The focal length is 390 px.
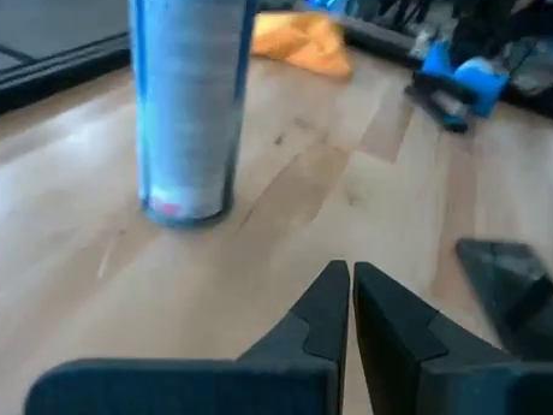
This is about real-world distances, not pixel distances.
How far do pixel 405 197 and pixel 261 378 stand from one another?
348mm

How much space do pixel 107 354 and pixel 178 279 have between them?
5.8 centimetres

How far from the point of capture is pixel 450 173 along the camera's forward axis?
0.409 meters

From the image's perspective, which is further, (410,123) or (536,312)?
(410,123)

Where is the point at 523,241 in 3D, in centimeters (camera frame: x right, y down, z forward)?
(22.8, 3.1, 33.9)

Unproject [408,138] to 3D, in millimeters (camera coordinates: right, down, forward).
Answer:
(158, -82, 454)

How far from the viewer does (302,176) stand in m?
0.356

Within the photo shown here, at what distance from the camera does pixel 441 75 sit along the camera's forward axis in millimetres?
525

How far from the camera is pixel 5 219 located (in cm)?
26.2

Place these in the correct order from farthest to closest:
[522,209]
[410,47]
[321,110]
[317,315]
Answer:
[410,47] → [321,110] → [522,209] → [317,315]

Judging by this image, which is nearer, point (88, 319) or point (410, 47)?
point (88, 319)

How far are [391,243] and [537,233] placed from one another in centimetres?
16.7

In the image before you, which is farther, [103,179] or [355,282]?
[103,179]

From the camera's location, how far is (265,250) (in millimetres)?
278

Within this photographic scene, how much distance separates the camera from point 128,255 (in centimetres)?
25.6

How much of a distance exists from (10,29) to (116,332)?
2.790 metres

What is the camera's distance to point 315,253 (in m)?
0.284

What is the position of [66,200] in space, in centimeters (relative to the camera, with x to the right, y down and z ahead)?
(-14.5, -0.5, 28.4)

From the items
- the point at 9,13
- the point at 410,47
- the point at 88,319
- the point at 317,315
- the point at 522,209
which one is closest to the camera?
the point at 317,315

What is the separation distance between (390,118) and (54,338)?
16.57 inches

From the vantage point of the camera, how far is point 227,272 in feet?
0.845

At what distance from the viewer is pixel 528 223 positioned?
36.2 cm

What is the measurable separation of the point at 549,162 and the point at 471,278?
0.305 metres
